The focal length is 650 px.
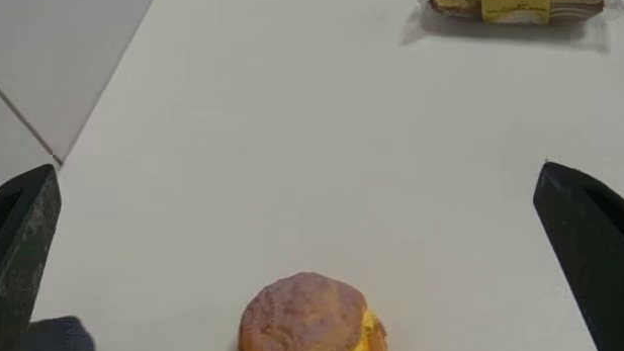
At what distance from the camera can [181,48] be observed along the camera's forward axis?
1.737ft

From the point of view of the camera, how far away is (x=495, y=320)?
0.355m

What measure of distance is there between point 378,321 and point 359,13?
0.261 meters

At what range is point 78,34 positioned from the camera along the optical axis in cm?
48.3

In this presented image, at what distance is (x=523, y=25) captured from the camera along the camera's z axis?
467mm

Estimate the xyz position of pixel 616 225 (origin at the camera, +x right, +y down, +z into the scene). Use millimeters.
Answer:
(47, 8, 107)

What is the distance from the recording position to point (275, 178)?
0.437 metres

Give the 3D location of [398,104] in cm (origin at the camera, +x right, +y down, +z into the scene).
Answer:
(5.7, -4.7, 45.1)

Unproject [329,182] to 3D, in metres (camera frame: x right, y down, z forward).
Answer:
(0.010, 0.005, 0.427)

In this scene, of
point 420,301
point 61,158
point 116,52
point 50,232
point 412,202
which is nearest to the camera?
point 50,232

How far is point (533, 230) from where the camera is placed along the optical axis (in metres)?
0.380

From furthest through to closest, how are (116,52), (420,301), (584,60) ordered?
(116,52)
(584,60)
(420,301)

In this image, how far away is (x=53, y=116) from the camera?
467 millimetres

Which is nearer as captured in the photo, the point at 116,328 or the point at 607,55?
the point at 116,328

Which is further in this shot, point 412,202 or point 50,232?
point 412,202

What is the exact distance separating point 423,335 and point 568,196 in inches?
10.06

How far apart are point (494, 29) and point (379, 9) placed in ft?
0.285

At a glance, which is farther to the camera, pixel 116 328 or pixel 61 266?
pixel 61 266

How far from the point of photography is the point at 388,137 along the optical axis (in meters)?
0.437

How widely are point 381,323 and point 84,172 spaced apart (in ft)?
0.817

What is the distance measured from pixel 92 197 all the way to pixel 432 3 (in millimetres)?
277

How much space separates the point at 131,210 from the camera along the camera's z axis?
0.446 meters

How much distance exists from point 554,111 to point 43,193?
370mm
